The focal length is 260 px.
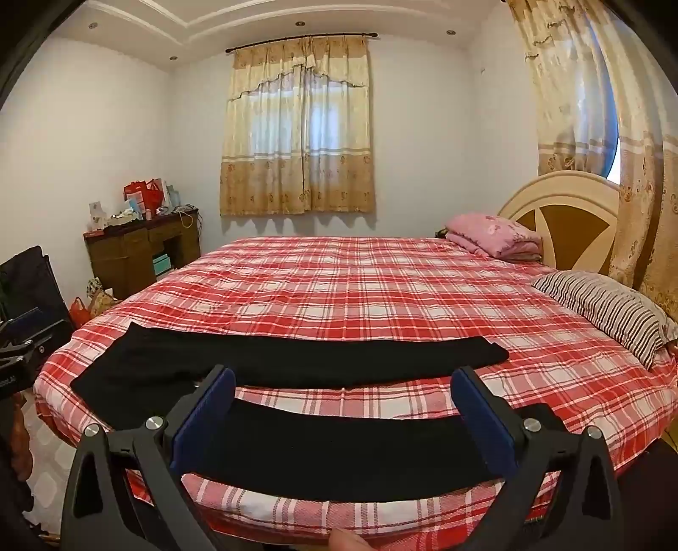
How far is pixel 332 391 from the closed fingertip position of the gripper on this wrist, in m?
0.299

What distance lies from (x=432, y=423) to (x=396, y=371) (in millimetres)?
129

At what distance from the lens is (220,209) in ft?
7.777

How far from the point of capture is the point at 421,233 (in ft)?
7.938

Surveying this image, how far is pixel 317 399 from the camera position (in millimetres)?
387

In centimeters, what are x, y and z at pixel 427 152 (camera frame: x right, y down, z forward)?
(81.7, -132.2, 212.4)

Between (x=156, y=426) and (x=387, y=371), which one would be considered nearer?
(x=156, y=426)

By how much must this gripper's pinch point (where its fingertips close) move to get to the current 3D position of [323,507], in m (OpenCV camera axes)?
(-0.021, 0.206, 0.091)

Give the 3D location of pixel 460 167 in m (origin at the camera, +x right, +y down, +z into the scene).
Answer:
(1.158, -1.209, 2.134)

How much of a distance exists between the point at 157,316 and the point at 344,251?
36.49 inches

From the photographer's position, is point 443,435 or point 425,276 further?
point 425,276

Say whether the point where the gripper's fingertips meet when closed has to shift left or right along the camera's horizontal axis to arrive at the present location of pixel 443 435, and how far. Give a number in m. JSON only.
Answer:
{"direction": "right", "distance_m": 0.135}

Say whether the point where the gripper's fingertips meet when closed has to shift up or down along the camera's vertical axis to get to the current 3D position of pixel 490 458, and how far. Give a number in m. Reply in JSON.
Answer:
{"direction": "down", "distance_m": 0.024}

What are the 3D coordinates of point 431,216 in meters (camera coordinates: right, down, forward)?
(0.876, -0.730, 2.348)

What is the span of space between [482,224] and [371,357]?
1.215 m

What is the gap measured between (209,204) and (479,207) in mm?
2692

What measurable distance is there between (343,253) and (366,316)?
664 mm

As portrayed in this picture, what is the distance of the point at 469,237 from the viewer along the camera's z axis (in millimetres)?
1342

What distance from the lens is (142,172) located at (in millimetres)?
1940

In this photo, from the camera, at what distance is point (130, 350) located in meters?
0.418

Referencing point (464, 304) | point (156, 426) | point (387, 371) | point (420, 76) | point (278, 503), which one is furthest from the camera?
point (420, 76)

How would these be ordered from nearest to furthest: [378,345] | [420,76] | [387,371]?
[387,371] → [378,345] → [420,76]

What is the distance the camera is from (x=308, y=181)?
2215 mm

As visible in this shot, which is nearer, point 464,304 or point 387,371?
point 387,371

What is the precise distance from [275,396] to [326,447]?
0.133 metres

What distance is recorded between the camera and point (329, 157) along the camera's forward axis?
2176 mm

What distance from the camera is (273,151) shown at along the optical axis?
216.6 cm
